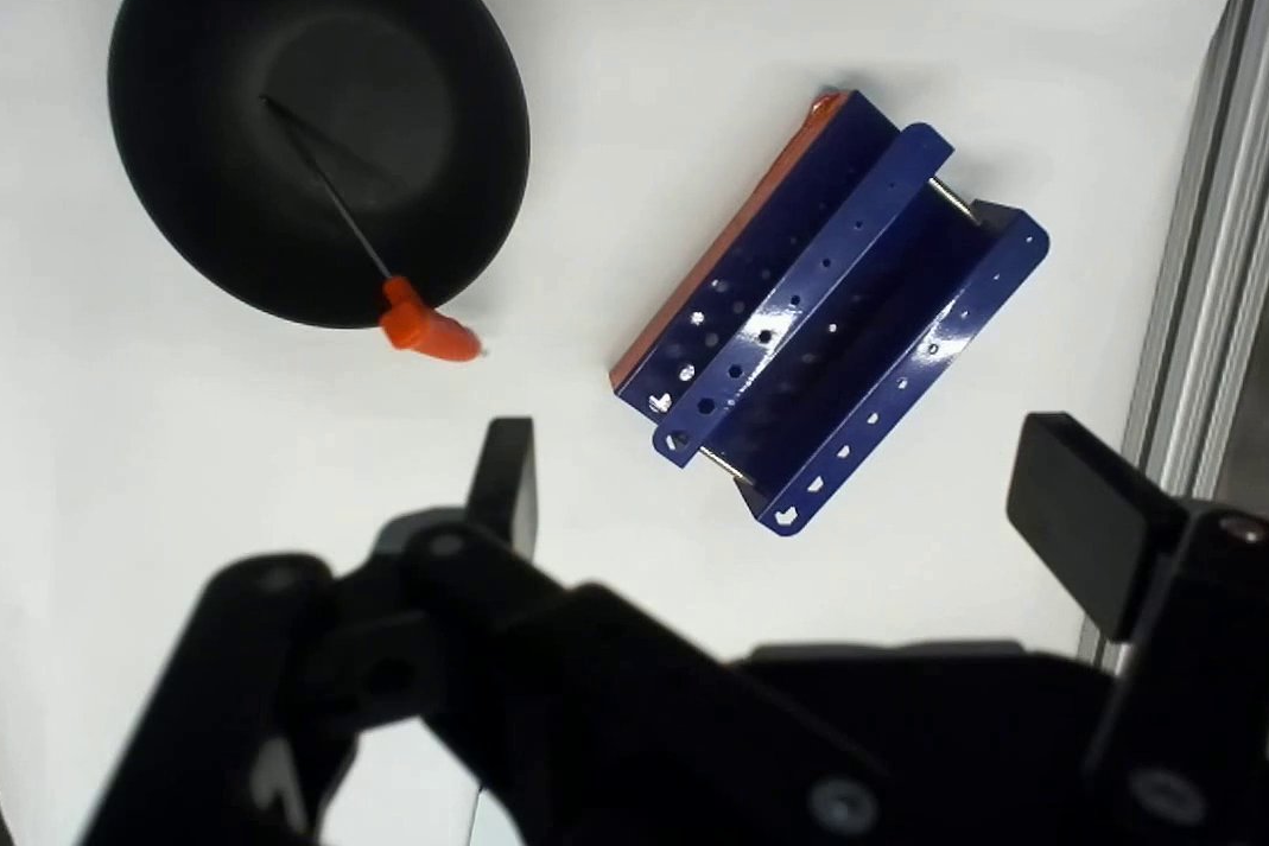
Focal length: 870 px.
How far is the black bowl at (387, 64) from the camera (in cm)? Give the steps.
Physical size ≈ 17.3 cm
Opposite edges: (122, 159), (527, 159)
Size in the image = 527 − 122 = 405 px
Depth = focal length × physical size ÷ size in the image = 870 × 17.3 ÷ 405 = 37.2 cm
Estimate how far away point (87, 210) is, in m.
0.43
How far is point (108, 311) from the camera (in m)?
0.44
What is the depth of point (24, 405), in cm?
45.3
